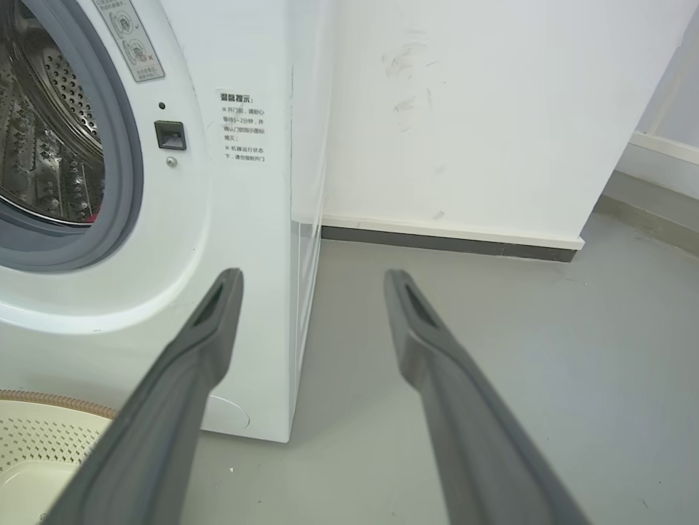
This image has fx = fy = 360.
* **deeper object, the point at [379, 332] vs the point at [172, 175]:** The point at [379, 332]
* **spatial distance the point at [379, 332] to the point at [595, 165]:** 62.2 cm
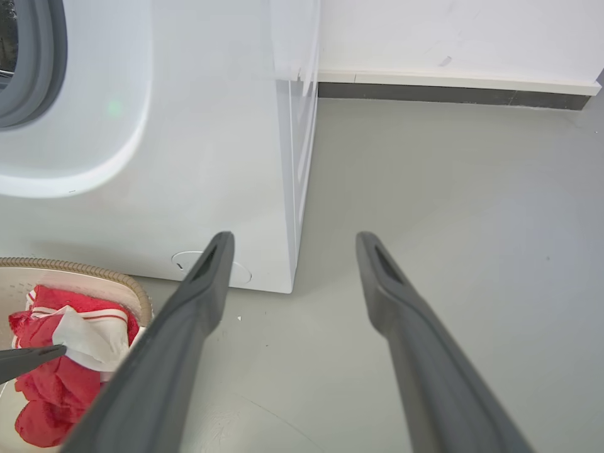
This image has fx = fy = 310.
* **deeper object, the point at [110, 182] vs the point at [372, 197]:** The point at [372, 197]
* **spatial distance the point at [372, 197] to the point at [427, 134]:** 25.0 cm
